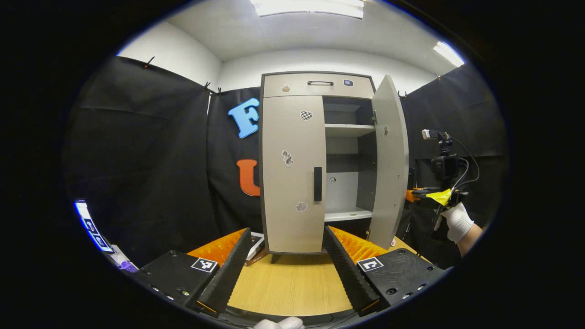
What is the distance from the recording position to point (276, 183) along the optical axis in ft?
1.784

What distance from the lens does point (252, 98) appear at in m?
0.971

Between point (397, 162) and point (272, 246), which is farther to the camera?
point (272, 246)

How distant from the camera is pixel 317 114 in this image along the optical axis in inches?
20.79

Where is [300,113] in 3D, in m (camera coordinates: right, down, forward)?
(0.034, -0.235, 0.530)

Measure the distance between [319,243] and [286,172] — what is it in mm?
384

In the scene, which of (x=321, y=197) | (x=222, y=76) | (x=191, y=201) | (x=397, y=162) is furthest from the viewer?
(x=222, y=76)

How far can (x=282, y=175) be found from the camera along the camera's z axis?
540 mm

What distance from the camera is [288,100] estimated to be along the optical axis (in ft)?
1.740

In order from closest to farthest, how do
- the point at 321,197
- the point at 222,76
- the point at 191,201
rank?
the point at 321,197 → the point at 191,201 → the point at 222,76

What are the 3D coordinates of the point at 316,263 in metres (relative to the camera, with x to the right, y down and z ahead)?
(0.131, 0.575, 0.605)

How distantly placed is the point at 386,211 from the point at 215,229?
1.136 metres

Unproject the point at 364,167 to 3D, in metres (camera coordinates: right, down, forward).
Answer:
(0.388, 0.000, 0.700)

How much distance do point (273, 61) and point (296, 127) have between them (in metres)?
1.148

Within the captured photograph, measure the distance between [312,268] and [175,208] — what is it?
2.824 feet

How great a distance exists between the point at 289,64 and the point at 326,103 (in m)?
0.886

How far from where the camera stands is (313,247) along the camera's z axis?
55.2cm

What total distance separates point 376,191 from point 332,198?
325 mm

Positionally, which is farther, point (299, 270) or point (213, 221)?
point (213, 221)

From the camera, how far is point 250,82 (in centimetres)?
103.8

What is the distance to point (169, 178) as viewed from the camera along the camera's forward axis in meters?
0.633

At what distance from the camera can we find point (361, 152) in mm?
736

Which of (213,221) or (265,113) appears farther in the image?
(213,221)
